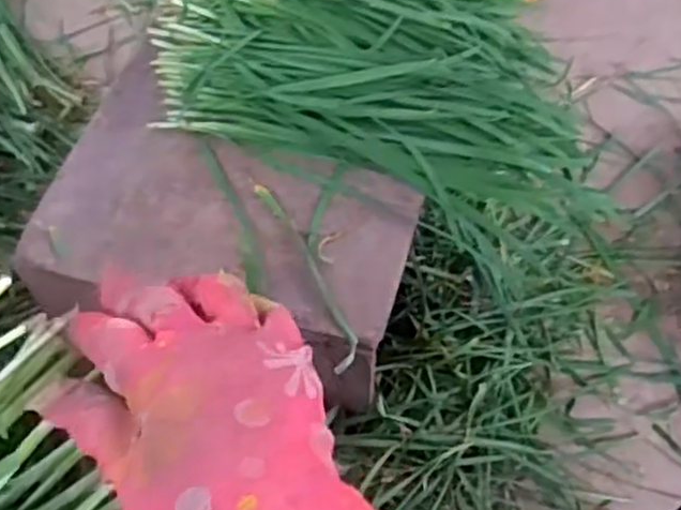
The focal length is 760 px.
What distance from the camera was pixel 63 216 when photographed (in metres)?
0.595

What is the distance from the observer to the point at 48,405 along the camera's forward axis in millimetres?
287

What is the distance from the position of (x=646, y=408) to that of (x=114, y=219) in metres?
0.516

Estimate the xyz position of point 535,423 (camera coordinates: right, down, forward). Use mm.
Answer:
(181, 156, 714)

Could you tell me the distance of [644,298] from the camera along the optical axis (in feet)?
2.589

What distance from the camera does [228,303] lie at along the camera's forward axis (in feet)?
1.047

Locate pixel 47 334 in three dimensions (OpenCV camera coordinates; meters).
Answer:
(-0.126, 0.034, 0.324)

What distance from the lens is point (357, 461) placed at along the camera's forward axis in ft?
1.990

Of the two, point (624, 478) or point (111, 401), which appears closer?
point (111, 401)

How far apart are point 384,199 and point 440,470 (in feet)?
0.739

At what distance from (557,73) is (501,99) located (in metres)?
0.087

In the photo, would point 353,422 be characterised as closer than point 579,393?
Yes

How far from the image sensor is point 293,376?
0.986ft

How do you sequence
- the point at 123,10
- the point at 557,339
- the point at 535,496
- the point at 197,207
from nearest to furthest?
the point at 197,207
the point at 535,496
the point at 557,339
the point at 123,10

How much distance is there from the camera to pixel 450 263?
78.0cm

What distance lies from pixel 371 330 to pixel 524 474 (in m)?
0.251

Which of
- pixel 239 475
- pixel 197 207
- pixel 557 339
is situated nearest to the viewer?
pixel 239 475

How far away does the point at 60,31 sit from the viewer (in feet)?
3.291

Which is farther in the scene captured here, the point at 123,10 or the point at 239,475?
the point at 123,10

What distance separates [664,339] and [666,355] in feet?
0.054

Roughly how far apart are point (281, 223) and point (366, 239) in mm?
67

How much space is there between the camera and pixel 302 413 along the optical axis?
295 millimetres

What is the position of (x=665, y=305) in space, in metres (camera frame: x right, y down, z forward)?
(0.329, 0.052, 0.786)
